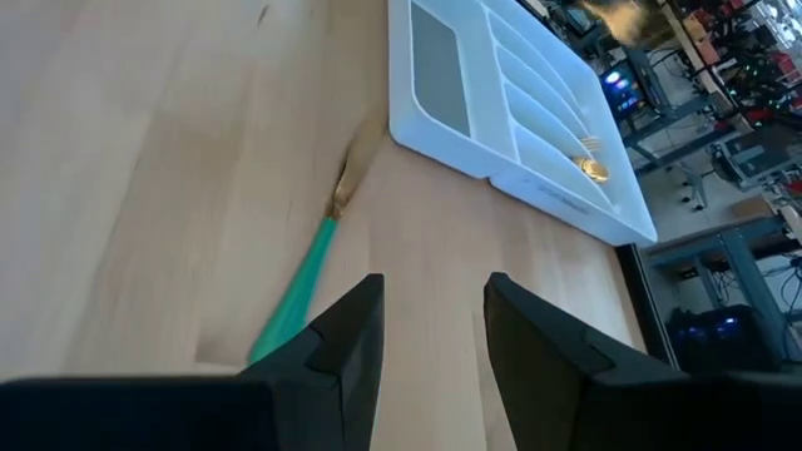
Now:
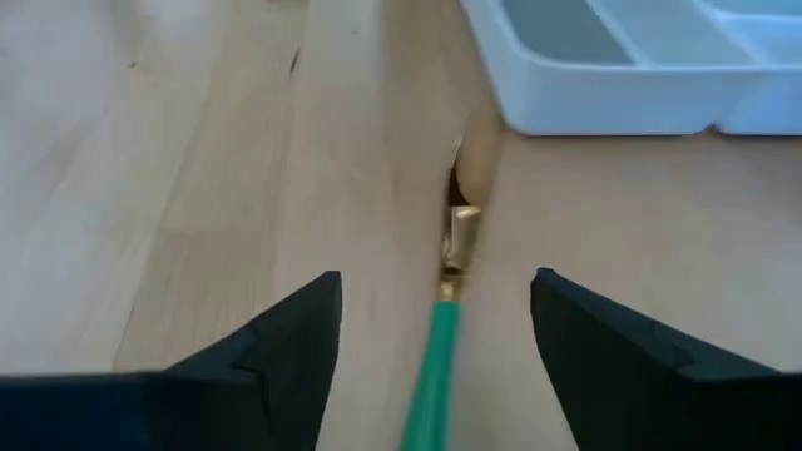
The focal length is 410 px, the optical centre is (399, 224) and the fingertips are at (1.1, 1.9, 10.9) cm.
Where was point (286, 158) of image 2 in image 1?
[248, 91]
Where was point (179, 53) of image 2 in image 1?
out of view
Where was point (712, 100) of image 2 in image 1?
[492, 167]
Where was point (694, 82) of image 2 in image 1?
[487, 155]
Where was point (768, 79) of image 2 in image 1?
[516, 169]
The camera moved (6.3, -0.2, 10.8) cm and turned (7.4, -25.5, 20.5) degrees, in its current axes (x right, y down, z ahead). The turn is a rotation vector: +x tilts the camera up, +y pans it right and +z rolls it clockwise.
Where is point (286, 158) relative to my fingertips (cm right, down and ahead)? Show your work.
Same point in image 1: (248, 91)
Lens distortion: small
With the camera's turn undone = (248, 91) rotated by (-7.4, 25.5, -20.5) degrees = (411, 179)
Disparity in x = 411 - 286 = 125 px
Pixels from centre = 411 - 399 = 12 px
Depth = (focal length * move right - pixels from centre * move ahead) / disparity = (410 * 6.3 - 12 * 10.8) / 125 = (2583 - 129.6) / 125 = 2453.4 / 125 = 19.6 cm
Right of the camera = (x - centre x) * depth / focal length = (286 - 399) * 19.6 / 410 = -5.4 cm
Down from the camera = (y - centre y) * depth / focal length = (158 - 224) * 19.6 / 410 = -3.2 cm
From the fingertips = (right, down, depth) - fingertips = (-5.4, -3.2, 19.6) - (1.1, 1.9, 10.9) = (-6.5, -5.1, 8.7) cm
Between the fingers? no
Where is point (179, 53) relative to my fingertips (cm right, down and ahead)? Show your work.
Same point in image 1: out of view, so can't triangulate
Depth by eye: about 24.9 cm
Right of the camera: about -13.5 cm
Down from the camera: about -10.5 cm
From the fingertips = (right, down, depth) - fingertips = (-13.5, -10.5, 24.9) - (1.1, 1.9, 10.9) = (-14.6, -12.4, 14.0) cm
Between the fingers? no
